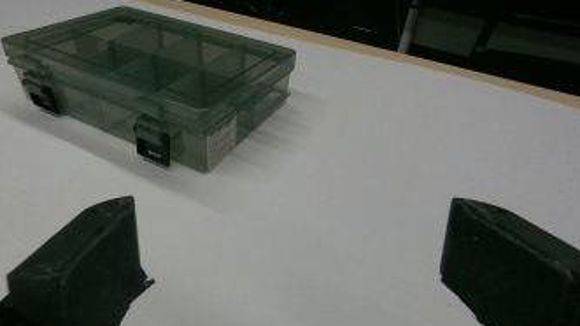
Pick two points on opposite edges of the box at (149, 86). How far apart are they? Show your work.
Real span ~ 20.8 cm
Opposite edges: (6, 51), (266, 116)
Span in the image = sqrt((266 - 6)**2 + (116 - 51)**2) = 268 px
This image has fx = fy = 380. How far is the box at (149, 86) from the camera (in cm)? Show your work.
Distance from the camera = focal length * real span / span in the image = 380 * 20.8 / 268 = 29.5 cm
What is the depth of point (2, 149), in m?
0.272
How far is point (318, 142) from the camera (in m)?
0.297
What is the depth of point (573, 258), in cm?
6.6
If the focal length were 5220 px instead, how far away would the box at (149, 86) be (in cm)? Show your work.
Distance from the camera = focal length * real span / span in the image = 5220 * 20.8 / 268 = 405.1 cm
